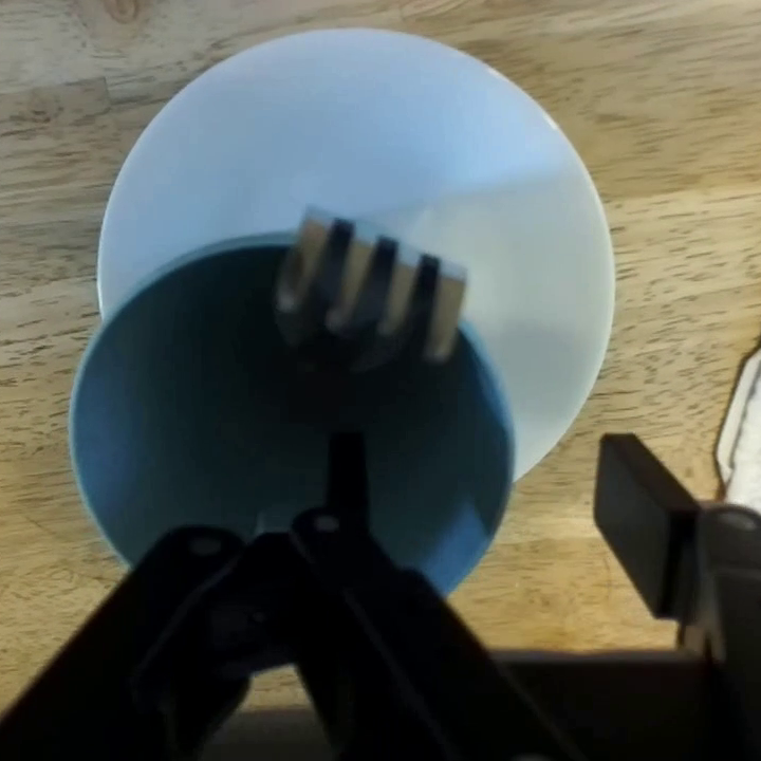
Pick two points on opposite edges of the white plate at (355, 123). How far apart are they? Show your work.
Physical size ≈ 16.5 cm
Edges: (144, 130), (611, 312)
Size in the image = √((611 − 144)² + (312 − 130)²) = 501 px
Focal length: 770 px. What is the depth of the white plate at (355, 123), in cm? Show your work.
Depth = focal length × physical size ÷ size in the image = 770 × 16.5 ÷ 501 = 25.4 cm
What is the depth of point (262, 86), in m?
0.241
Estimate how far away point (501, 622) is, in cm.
32.2
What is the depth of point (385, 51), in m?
0.236
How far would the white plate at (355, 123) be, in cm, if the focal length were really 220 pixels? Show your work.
Depth = focal length × physical size ÷ size in the image = 220 × 16.5 ÷ 501 = 7.2 cm
